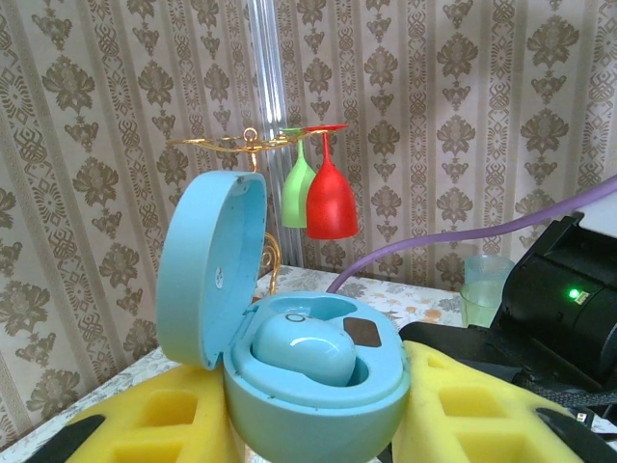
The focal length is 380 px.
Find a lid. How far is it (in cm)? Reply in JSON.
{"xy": [215, 291], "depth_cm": 8.7}
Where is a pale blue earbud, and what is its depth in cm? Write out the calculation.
Position in the image: (299, 342)
Endpoints: (258, 329), (355, 363)
Apparent size = √((355 - 258)² + (363 - 329)²) = 103 px
Physical size ≈ 2.2 cm
Distance from the camera = focal length · physical size / apparent size = 380 · 2.2 / 103 = 8.1 cm
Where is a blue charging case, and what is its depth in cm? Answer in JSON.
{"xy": [294, 419], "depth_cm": 6.6}
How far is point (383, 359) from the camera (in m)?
0.08
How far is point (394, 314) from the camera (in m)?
0.67
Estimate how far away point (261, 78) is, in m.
0.84
